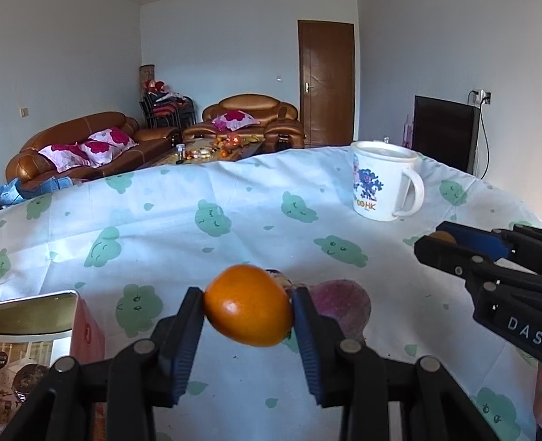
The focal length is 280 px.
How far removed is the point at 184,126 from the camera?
12.211 feet

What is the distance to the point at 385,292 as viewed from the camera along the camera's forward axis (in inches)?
9.22

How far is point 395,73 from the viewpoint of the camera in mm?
2465

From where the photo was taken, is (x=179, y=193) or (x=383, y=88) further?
(x=383, y=88)

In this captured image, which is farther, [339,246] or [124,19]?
[124,19]

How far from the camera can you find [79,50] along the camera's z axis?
223.9 cm

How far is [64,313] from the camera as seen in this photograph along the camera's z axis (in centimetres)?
16.3

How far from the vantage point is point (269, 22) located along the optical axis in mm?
3359

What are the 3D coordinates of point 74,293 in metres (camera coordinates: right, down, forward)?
(-0.144, 0.054, 0.158)

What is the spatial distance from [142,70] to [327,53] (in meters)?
2.978

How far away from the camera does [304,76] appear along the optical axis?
3738mm

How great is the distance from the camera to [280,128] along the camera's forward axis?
3.216 m

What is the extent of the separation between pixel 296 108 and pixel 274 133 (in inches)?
42.79

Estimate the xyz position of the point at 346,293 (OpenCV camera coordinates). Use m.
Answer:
(0.050, 0.048, 0.171)

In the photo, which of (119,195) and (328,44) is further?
(328,44)

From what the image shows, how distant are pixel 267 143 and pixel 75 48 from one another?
8.926 ft

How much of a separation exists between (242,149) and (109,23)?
307.5cm
